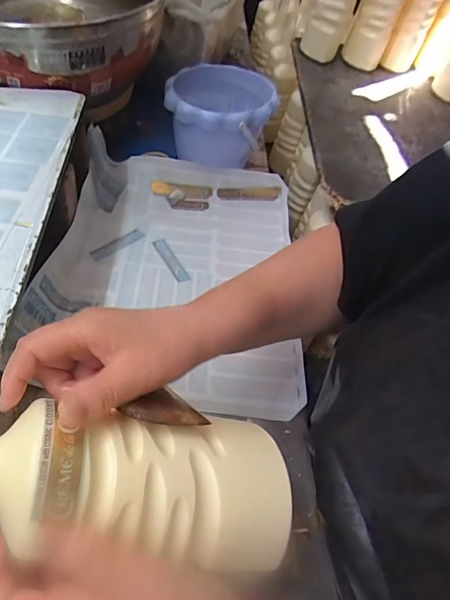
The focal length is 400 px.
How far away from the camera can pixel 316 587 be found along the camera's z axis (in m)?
0.328

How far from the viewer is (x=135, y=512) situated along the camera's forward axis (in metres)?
0.203

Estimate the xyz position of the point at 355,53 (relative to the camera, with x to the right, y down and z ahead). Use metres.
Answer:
(0.261, -0.509, 1.013)

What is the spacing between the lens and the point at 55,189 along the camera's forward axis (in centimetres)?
39.9

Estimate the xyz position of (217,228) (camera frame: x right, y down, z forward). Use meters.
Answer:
(-0.017, -0.096, 0.614)

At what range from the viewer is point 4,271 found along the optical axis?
324mm

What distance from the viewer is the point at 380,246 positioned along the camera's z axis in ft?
1.120

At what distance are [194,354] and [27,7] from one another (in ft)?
2.107

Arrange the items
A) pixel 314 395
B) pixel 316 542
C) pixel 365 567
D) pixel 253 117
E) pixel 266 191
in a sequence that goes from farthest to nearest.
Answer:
pixel 266 191
pixel 253 117
pixel 314 395
pixel 316 542
pixel 365 567

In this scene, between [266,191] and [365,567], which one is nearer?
[365,567]

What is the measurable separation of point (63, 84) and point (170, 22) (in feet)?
1.041

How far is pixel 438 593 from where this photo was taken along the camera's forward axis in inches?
8.72

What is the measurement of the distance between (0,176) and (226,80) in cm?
41.3

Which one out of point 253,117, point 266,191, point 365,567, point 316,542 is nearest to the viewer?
point 365,567

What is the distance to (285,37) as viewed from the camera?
1479mm

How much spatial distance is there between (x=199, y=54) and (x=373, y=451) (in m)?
0.803

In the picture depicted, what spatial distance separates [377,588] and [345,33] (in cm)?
108.0

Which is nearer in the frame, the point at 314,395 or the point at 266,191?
the point at 314,395

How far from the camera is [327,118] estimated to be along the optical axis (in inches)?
32.26

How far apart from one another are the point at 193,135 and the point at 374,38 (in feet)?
1.927

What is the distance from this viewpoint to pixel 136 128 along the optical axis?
2.335 feet

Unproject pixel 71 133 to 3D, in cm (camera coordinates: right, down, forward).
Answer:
(-17.7, -18.1, 46.4)

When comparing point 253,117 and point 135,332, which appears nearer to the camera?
point 135,332
